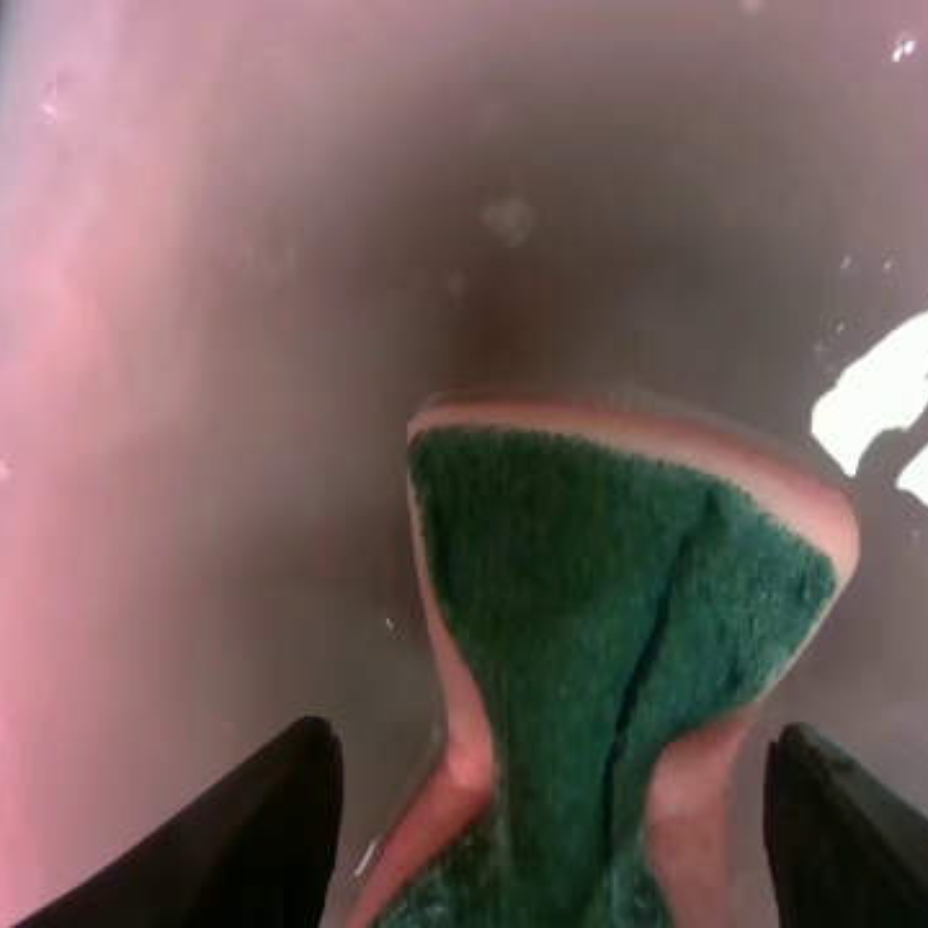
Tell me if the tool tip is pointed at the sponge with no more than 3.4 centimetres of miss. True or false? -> True
